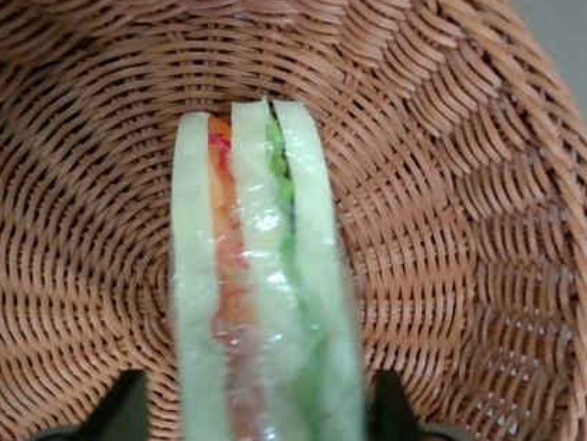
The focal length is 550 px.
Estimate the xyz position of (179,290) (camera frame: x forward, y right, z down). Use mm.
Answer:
(148, -31, 19)

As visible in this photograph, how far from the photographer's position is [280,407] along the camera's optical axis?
0.134m

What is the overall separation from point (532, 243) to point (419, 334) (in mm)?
61

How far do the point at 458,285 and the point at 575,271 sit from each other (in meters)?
0.051

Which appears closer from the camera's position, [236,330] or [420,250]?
[236,330]

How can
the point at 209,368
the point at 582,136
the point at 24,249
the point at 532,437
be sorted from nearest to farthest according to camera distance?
the point at 209,368
the point at 582,136
the point at 532,437
the point at 24,249

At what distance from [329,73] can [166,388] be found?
5.75 inches

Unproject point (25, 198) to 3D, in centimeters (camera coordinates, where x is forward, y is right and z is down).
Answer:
(21.6, -10.5, -0.9)

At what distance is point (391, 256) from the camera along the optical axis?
21.8cm

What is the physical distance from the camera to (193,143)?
17.2cm

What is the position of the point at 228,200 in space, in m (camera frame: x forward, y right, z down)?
(0.158, -0.019, -0.006)

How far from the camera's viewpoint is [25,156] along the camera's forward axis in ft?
0.707

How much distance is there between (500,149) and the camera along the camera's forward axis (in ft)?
0.610

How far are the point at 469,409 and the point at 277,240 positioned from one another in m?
0.124

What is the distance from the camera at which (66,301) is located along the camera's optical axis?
225 mm

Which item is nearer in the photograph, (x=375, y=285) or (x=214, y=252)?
(x=214, y=252)

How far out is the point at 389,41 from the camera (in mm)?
187

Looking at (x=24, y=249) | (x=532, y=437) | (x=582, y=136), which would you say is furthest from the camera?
(x=24, y=249)

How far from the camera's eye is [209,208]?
157 mm

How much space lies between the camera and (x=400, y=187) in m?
0.213

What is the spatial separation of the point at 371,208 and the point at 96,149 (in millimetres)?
110

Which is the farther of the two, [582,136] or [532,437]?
[532,437]

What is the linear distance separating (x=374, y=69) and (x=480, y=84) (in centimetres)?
4.3
